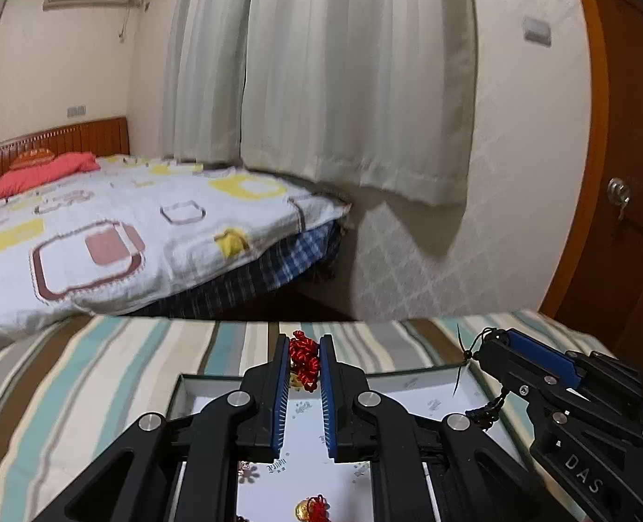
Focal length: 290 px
**What is the depth separation between the red tassel at (319, 516) and the patterned quilt at (119, 233), the farther of the two in inches? Digits only.**
14.7

**camera to point (188, 490) distance pls
(in inches) Digits only.**
1.5

**For this image, determine the depth of point (253, 270). (in inches) Digits only.**
29.4

**In this picture, how far from the camera is point (196, 278) in inches? Digits only.**
22.4

**How far is point (502, 162) from me, looking through this camera in inches? Digits only.**
25.9

**Quick check: how far is point (196, 278) from the red tassel at (319, 516) in inches? Digits only.**
20.4

**Distance of point (171, 259) from camera < 50 inches? Reply YES or NO.**
YES

